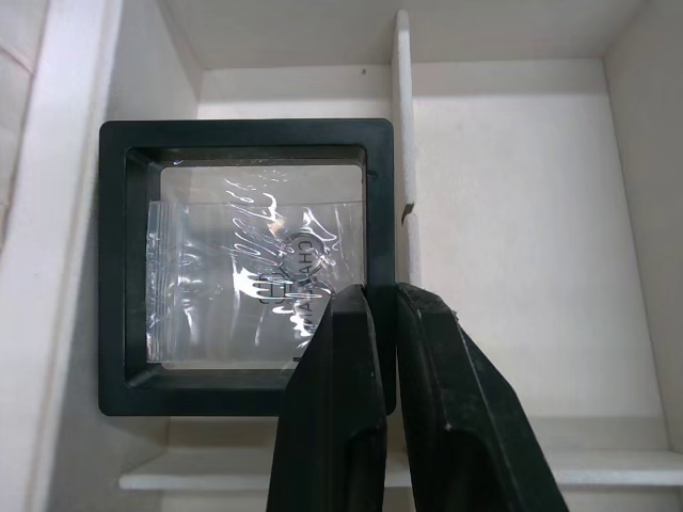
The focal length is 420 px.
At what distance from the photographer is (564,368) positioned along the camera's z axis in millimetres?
127

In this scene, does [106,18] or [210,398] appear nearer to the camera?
[210,398]

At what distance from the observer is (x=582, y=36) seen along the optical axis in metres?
0.14

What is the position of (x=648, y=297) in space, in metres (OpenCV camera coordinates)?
(0.098, 0.014, 0.133)

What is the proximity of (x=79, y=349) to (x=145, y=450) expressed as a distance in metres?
0.04

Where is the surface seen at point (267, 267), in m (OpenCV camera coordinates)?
(-0.018, 0.003, 0.102)

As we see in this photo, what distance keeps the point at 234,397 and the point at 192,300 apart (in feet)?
0.08

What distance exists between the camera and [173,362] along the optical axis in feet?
0.33

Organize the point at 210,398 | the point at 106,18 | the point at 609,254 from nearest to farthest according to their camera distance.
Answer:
1. the point at 210,398
2. the point at 106,18
3. the point at 609,254

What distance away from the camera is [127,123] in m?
0.10

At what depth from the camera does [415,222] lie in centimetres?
12.3

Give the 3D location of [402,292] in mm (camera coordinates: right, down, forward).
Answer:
(14, 8, 93)

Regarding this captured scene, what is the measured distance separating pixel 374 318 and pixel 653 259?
98 millimetres

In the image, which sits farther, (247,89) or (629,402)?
(247,89)

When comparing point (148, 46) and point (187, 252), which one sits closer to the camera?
point (187, 252)

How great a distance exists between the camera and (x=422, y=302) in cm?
8.6

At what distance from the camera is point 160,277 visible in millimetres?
101

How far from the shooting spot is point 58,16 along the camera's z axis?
0.12m

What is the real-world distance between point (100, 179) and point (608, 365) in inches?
5.96

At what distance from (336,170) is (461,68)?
3.22 inches

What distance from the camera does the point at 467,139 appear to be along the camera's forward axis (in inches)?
5.90

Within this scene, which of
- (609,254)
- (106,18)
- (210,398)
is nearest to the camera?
(210,398)

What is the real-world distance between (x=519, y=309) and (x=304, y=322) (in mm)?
71
